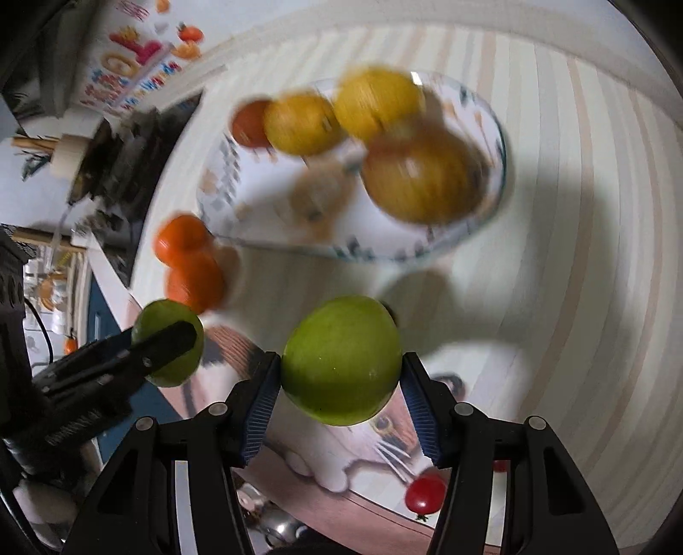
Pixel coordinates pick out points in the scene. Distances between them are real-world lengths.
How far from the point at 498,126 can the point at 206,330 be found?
1.028ft

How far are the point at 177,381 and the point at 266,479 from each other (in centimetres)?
14.8

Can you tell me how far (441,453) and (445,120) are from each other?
200 mm

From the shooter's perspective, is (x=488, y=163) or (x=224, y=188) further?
(x=224, y=188)

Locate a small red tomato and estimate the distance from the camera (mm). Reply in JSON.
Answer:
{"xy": [424, 493], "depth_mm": 128}

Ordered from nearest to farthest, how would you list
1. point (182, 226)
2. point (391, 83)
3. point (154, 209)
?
point (391, 83)
point (182, 226)
point (154, 209)

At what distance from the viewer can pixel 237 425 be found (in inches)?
2.65

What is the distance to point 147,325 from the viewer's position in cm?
12.8

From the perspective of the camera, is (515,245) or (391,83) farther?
(515,245)

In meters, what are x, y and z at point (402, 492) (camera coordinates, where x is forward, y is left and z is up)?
(0.154, -0.048, -0.155)

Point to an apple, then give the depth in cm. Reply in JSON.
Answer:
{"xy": [421, 177], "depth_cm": 11.0}

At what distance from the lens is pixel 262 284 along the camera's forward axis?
8.80 inches

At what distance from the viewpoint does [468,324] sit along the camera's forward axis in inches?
5.97

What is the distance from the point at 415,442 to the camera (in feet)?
0.514

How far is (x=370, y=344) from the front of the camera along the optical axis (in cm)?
9.6

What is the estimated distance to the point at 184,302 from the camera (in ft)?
0.686

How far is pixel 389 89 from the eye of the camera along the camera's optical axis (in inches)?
4.75

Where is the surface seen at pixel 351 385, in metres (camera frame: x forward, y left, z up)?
(0.091, -0.004, -0.034)

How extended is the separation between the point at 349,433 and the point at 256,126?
259mm

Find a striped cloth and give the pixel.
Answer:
(576,213)

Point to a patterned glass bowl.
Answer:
(226,188)
